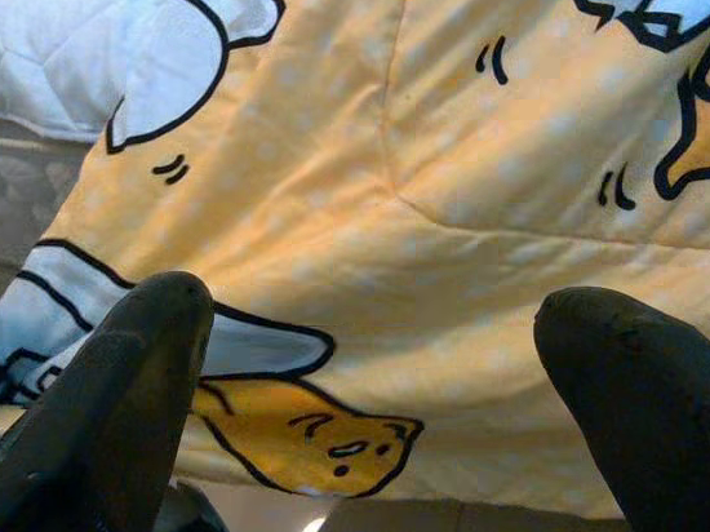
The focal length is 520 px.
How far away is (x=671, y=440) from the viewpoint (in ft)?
0.229

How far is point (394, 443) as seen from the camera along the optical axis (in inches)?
11.67

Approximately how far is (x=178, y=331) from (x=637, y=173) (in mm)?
226

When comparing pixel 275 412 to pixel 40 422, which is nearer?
pixel 40 422

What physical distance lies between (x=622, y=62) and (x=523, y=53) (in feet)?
0.140

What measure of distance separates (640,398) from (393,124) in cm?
22.3

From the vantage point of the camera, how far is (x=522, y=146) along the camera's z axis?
24.8 cm

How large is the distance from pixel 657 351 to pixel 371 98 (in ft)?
0.770

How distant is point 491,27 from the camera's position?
255 millimetres

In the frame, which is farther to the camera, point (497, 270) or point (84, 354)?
point (497, 270)

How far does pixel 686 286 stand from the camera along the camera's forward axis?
9.67 inches

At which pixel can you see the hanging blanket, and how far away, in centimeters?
(435, 149), 26.7 centimeters

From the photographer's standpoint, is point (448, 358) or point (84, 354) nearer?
point (84, 354)

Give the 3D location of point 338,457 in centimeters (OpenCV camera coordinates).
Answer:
(-1.0, 11.3, 30.9)

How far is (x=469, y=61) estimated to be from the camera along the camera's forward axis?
0.852 ft

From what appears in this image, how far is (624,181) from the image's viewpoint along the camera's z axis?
24.1 centimetres

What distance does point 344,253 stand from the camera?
26.3 cm

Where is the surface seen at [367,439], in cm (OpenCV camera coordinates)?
(0.7, 9.9, 29.7)
